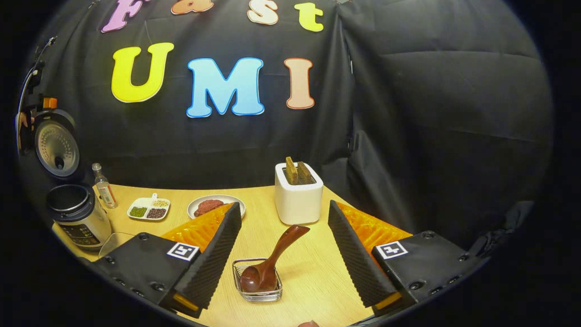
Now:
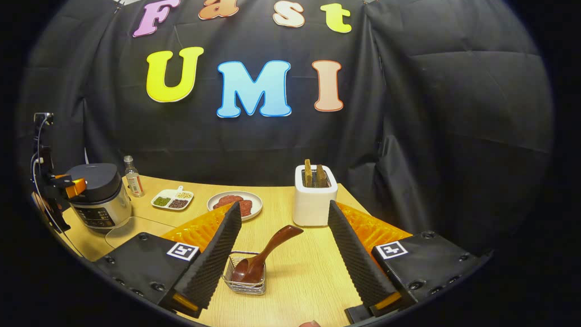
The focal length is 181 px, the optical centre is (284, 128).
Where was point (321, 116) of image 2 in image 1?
[293, 113]
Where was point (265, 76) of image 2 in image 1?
[237, 74]
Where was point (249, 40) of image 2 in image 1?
[222, 37]
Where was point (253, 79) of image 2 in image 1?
[225, 77]
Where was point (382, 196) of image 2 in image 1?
[357, 190]
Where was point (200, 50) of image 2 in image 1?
[170, 46]
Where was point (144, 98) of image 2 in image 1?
[109, 99]
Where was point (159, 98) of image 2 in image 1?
[125, 98]
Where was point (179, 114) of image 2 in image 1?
[146, 114]
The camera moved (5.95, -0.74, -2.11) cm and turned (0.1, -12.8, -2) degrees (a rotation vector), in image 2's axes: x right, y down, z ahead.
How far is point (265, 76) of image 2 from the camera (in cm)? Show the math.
Same point in image 1: (237, 74)
Lens distortion: too large to triangulate
Depth by eye ≈ 85.6 cm
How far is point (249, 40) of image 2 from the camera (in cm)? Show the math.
Same point in image 1: (222, 37)
Lens distortion: too large to triangulate
Depth by eye ≈ 82.9 cm
